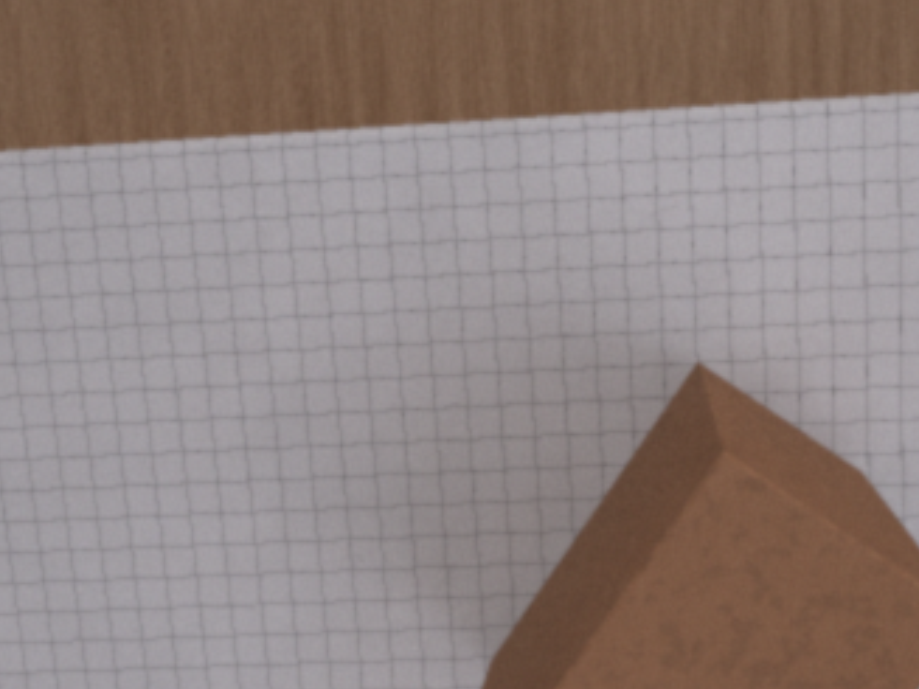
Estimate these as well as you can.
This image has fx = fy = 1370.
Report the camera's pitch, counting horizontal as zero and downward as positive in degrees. around 80 deg
